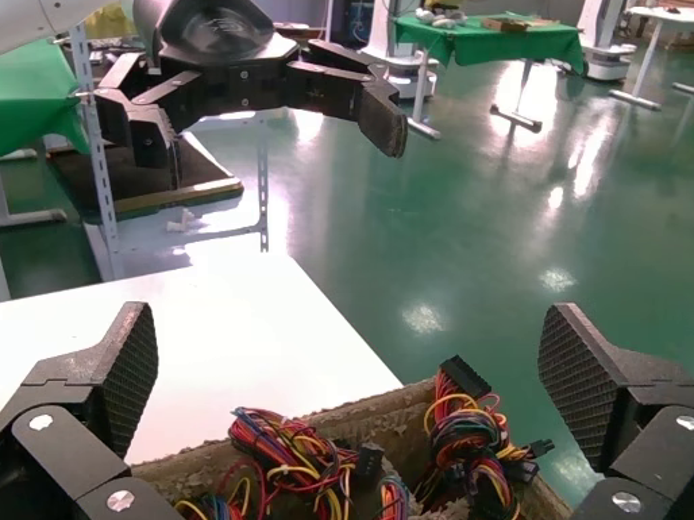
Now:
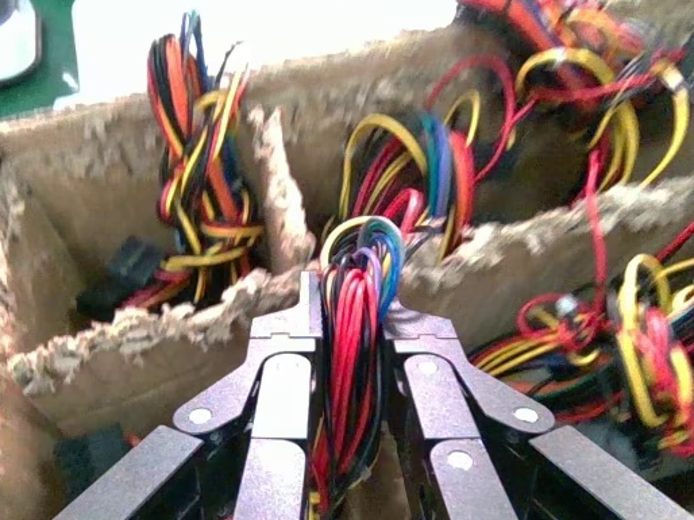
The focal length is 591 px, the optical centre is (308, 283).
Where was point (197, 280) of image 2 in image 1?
out of view
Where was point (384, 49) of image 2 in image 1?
[192, 456]
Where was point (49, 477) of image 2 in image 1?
out of view
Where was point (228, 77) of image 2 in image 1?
hidden
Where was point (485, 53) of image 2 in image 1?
[251, 458]
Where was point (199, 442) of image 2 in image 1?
on the gripper
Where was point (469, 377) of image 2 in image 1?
out of view
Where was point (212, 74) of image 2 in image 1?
hidden
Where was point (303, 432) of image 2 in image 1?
out of view
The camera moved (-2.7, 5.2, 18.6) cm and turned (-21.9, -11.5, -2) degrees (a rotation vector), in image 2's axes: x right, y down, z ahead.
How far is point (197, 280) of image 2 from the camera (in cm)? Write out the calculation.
In image 1: out of view, so can't triangulate
Depth ≈ 24.0 cm
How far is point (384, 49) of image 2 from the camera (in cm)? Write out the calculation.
In image 1: (192, 456)
Lens distortion: small
With the camera's turn undone = (192, 456) rotated by (21.9, 11.5, 2) degrees = (314, 222)
Parallax in y = 222 - 49 = 173 px
Pixels from centre = 222 - 283 = -61 px
Depth = (focal length * move down - pixels from centre * move ahead) / parallax = (591 * 5.2 - (-61) * 18.6) / 173 = (3073.2 - (-1134.6)) / 173 = 4207.8 / 173 = 24.3 cm
